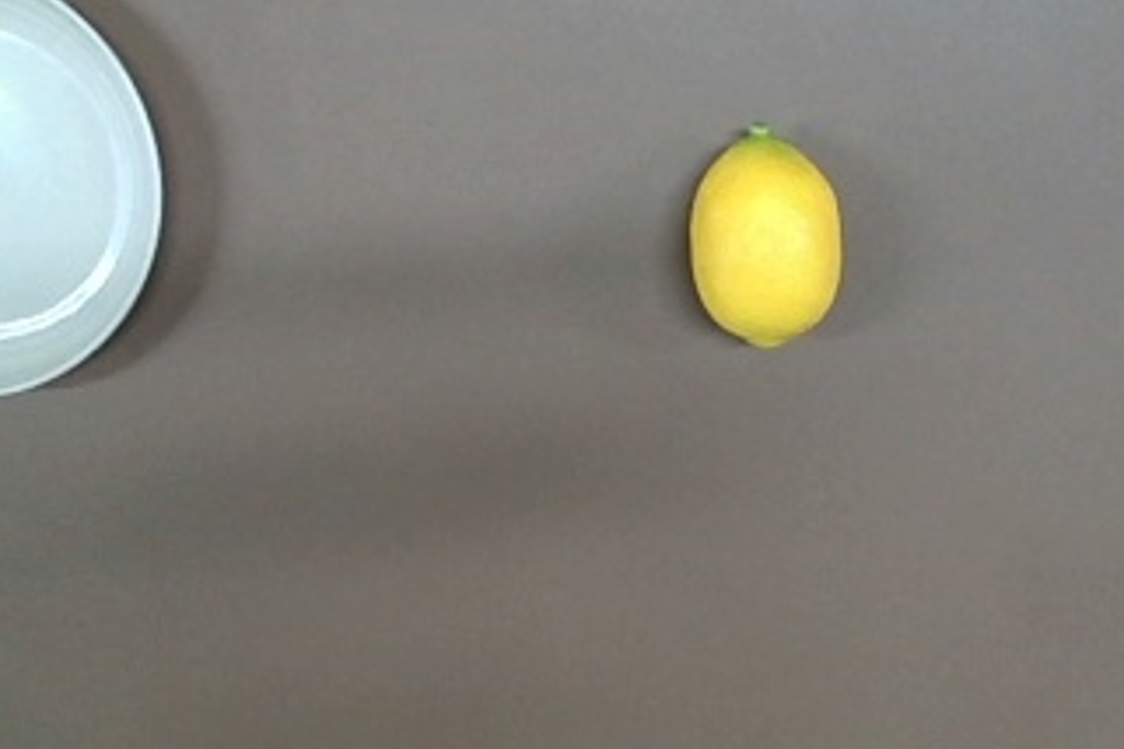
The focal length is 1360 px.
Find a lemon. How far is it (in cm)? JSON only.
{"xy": [768, 211], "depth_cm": 54.9}
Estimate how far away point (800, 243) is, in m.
0.55
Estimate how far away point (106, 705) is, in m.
0.67
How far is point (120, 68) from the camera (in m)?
0.59
